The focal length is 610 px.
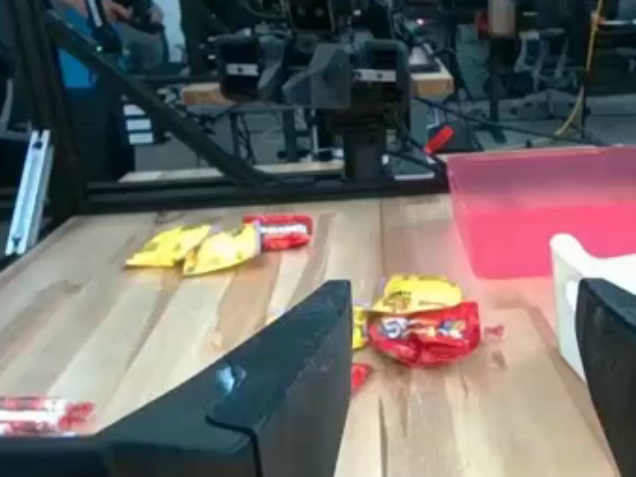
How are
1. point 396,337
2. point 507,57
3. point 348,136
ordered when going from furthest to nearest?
point 507,57, point 348,136, point 396,337

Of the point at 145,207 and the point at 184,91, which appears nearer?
the point at 145,207

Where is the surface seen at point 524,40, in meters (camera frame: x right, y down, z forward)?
(1.275, -1.230, 3.580)

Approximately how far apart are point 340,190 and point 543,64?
352.0 centimetres

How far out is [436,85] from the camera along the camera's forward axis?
151.5 cm

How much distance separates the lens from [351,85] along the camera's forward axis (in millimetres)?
563

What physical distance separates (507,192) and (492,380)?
330 millimetres

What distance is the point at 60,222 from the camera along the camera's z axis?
2.590ft

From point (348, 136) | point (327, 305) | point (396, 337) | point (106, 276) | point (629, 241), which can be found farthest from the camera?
point (348, 136)

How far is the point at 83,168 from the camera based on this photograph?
78.1cm

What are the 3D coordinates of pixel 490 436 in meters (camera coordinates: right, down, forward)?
(0.099, 0.114, 0.343)

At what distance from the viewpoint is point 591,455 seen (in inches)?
12.51

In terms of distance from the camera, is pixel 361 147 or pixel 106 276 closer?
pixel 106 276

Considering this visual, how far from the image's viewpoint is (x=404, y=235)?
63.7 cm

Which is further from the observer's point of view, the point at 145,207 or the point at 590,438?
the point at 145,207

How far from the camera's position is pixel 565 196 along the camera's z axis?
66.4cm

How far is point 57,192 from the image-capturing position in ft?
2.555

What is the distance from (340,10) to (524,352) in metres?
0.348

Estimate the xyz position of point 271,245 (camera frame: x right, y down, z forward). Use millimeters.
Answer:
(-44, 6, 638)

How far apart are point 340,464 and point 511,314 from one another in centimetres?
19.6

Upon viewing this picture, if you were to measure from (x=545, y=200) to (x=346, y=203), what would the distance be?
9.31 inches

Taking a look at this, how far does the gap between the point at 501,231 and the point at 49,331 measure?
37.1 centimetres

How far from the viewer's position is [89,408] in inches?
16.41
